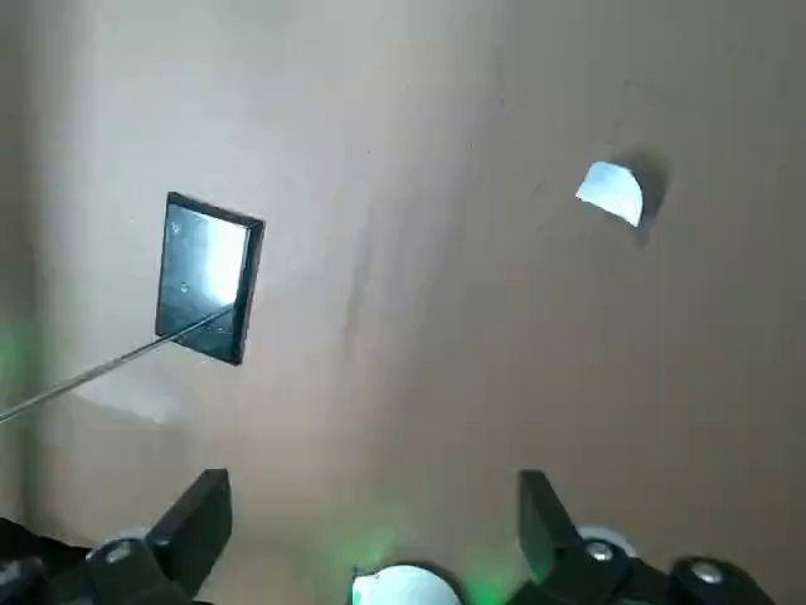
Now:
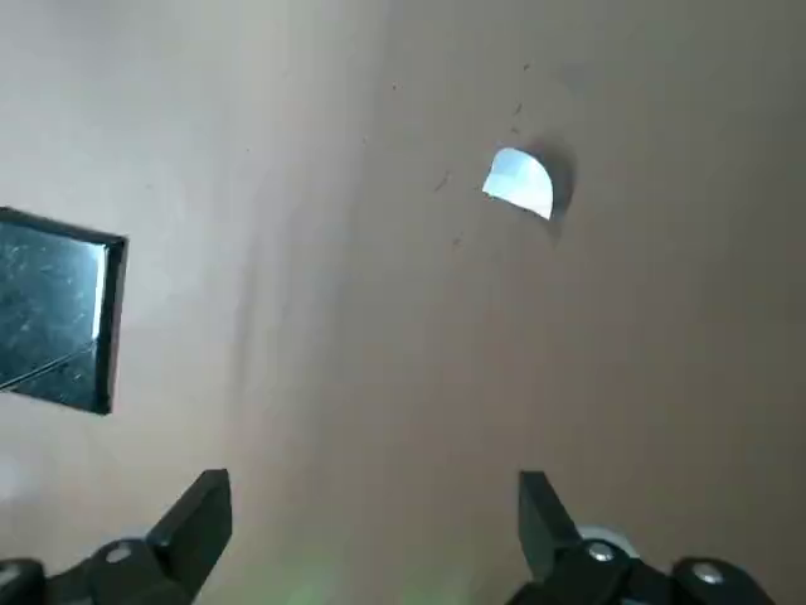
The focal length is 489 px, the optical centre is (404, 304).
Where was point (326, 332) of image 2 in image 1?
[425, 311]
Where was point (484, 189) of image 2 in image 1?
[577, 195]
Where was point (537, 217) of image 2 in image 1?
[625, 222]
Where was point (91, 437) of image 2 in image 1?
[225, 382]
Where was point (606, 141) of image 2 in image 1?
[700, 155]
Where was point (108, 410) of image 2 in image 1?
[240, 361]
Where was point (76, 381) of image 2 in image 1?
[217, 336]
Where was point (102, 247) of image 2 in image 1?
[246, 228]
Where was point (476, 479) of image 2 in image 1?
[547, 452]
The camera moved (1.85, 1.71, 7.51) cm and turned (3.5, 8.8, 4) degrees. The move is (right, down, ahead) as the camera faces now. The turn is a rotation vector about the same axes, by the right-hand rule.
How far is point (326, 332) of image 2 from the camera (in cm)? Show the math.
Match in image 1: (425, 311)
Lens distortion: small
Without the rotation = (425, 311) rotated by (-3.5, -8.8, -4) degrees = (351, 342)
Disparity in x = 351 - 326 = 25 px
Pixels from centre = 351 - 404 = -53 px
Depth = (focal length * move right - pixels from centre * move ahead) / disparity = (489 * 1.85 - (-53) * 7.51) / 25 = (904.65 - (-398.03)) / 25 = 1302.68 / 25 = 52.1 cm
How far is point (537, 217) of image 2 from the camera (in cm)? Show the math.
Match in image 1: (625, 222)
Lens distortion: small
Without the rotation = (625, 222) rotated by (-3.5, -8.8, -4) degrees = (534, 244)
Disparity in y = 244 - 217 = 27 px
Pixels from centre = 244 - 304 = -60 px
Depth = (focal length * move down - pixels from centre * move ahead) / disparity = (489 * 1.71 - (-60) * 7.51) / 27 = (836.19 - (-450.6)) / 27 = 1286.79 / 27 = 47.7 cm
